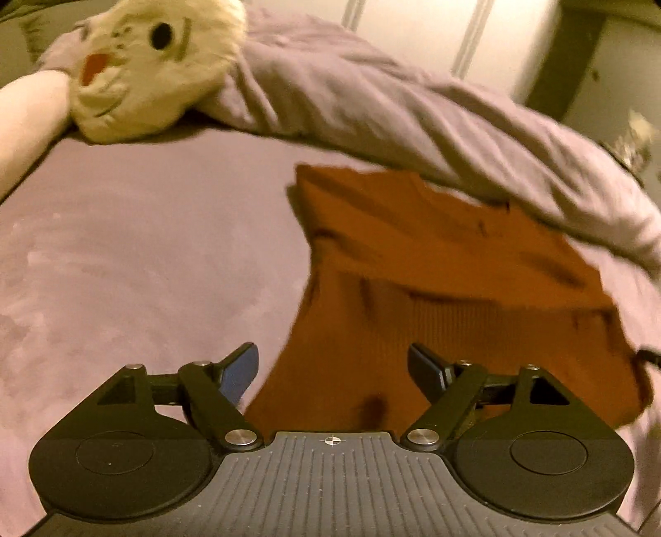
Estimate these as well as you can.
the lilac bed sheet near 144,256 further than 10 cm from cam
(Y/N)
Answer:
Y
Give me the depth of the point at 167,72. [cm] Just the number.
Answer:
29.6
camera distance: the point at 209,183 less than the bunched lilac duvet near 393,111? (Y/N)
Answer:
Y
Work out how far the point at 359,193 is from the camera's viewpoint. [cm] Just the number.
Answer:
32.6
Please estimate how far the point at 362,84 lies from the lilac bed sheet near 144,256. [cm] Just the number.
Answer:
37.9
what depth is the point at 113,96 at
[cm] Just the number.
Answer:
29.5
